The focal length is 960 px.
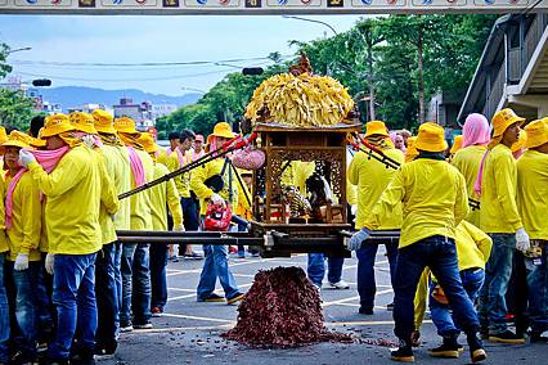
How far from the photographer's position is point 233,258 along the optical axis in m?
16.5

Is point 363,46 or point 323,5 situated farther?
point 363,46

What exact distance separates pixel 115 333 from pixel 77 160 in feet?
5.56

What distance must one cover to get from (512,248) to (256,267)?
21.9ft

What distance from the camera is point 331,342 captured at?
8.70 metres

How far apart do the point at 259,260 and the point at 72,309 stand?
28.7 ft

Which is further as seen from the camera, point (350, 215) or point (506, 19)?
point (506, 19)

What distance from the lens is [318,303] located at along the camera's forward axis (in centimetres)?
895

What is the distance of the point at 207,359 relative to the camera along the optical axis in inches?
317

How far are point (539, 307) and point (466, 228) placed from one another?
1.04 metres

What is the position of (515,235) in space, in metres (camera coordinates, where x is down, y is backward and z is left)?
(0.47, -8.54, -2.14)

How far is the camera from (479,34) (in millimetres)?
43138

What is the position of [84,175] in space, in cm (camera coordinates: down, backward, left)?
(-6, -753, 149)

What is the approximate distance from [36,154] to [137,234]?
1211mm

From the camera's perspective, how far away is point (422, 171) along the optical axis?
7.76 meters

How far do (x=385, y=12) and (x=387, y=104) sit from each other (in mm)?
19924

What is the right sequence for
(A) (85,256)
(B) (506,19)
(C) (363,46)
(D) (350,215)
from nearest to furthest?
(A) (85,256), (D) (350,215), (B) (506,19), (C) (363,46)

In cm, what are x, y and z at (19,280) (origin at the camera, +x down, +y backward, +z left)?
(80, -784, 208)

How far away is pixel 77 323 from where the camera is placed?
7.88 meters

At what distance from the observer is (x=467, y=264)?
8.26m

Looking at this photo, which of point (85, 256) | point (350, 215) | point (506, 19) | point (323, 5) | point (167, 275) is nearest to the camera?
point (85, 256)

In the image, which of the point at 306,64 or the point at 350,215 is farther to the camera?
the point at 350,215

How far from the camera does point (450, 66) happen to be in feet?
144
